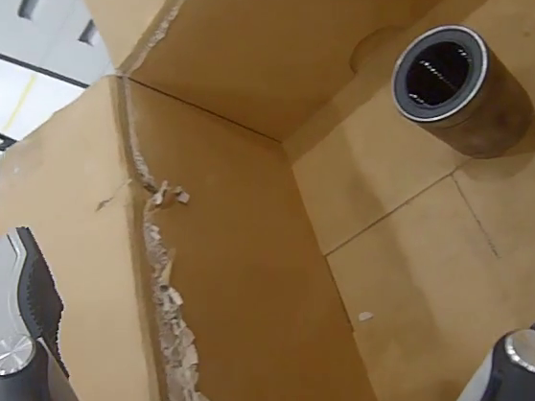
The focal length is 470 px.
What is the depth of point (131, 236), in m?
0.240
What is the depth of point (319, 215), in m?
0.357
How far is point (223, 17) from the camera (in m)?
0.302
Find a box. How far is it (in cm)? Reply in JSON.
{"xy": [288, 277], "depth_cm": 30.5}
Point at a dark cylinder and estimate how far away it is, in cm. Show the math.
Pixel: (428, 87)
Edges: (413, 41), (504, 151)
Size in pixels = sqrt((504 - 413)**2 + (151 - 41)**2) = 143 px
Actual size ~ 8.0 cm
Distance from the camera = focal length * actual size / size in pixels = 470 * 8.0 / 143 = 26.3 cm
